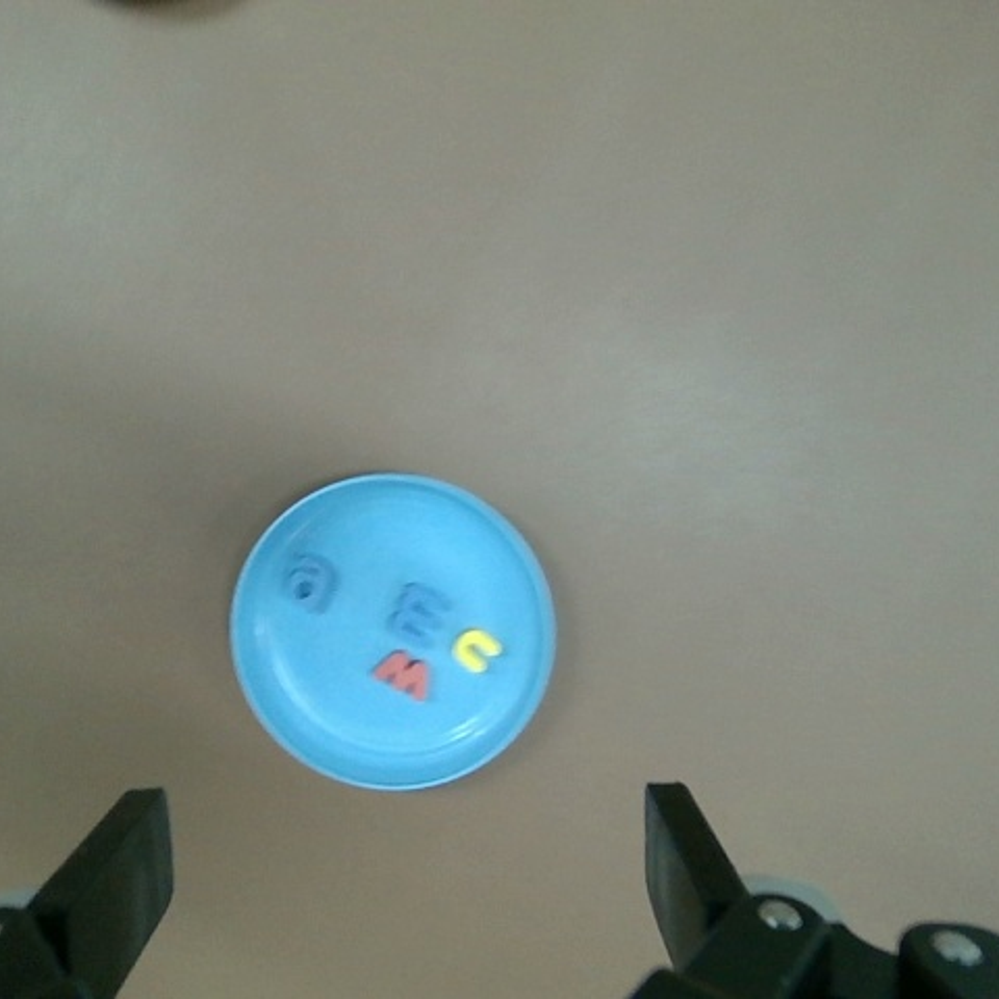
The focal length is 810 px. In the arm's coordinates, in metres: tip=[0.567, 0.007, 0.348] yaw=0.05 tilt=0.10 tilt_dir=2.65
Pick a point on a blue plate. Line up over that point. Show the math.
Blue plate: at (396, 615)
Where the gripper would land: (485, 562)
Error right in the image ~ -0.057 m
Error up in the image ~ -0.034 m
Image right, in the arm's axes = (cos(yaw), sin(yaw)) = (cos(0.05), sin(0.05)) = (0.999, 0.050)
Image up, in the arm's axes = (-sin(yaw), cos(yaw)) = (-0.050, 0.999)
Move = error right * image right + error up * image up = -0.057 * (0.999, 0.050) + (-0.034) * (-0.050, 0.999) = (-0.055, -0.037) m
New position = tip + move = (0.567, 0.007) + (-0.055, -0.037) = (0.512, -0.030) m
Length of the move = sqrt((-0.055)**2 + (-0.037)**2) = 0.066 m
Lined up already (within 0.02 m)? 0.066 >= 0.02, so no
